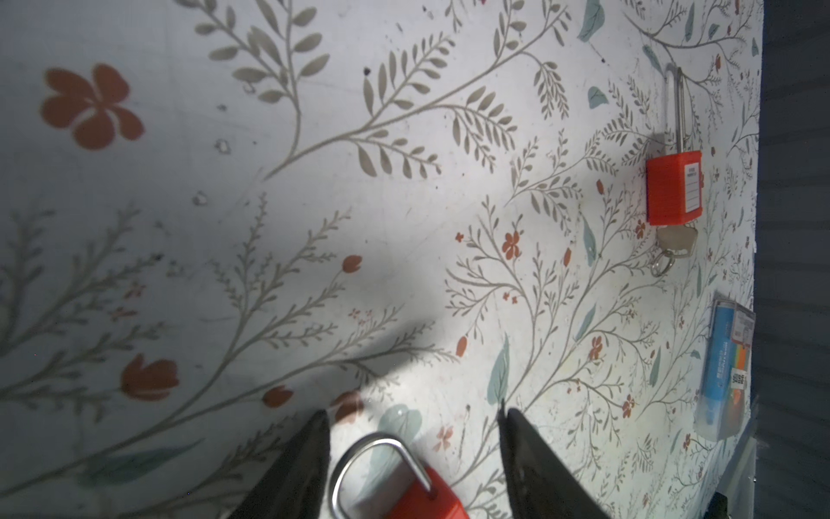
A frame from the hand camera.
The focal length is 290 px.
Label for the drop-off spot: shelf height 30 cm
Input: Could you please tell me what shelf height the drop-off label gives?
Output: The label gives a shelf height of 30 cm.
Input: How far must the arm move sideways so the gripper is aligned with the red padlock @ (427, 499)?
Output: Right: 0.5 cm.
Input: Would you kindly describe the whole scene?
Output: A pale surface with a pattern of leafy stems and reddish flowers fills most of the view, with a dark area beyond its edge on the right. One red padlock is near the dark gripper fingers at the bottom, and another, with a long shackle, lies farther away at the upper right. A clear packet with blue and orange colouring sits near the right edge of the surface.
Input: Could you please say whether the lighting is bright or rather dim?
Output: Rather dim
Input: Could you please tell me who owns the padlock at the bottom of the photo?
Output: I'm sorry, but the photo can't tell me who owns it.
